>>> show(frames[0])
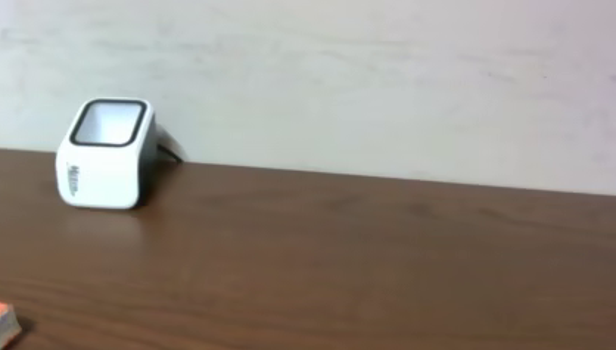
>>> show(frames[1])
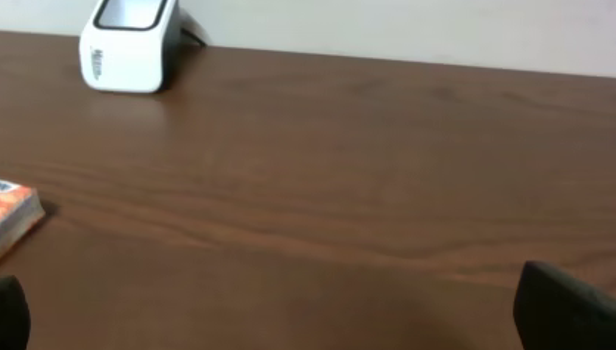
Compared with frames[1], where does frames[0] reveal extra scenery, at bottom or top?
Top.
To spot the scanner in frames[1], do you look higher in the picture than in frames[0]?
Yes.
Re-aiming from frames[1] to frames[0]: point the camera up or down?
Up.
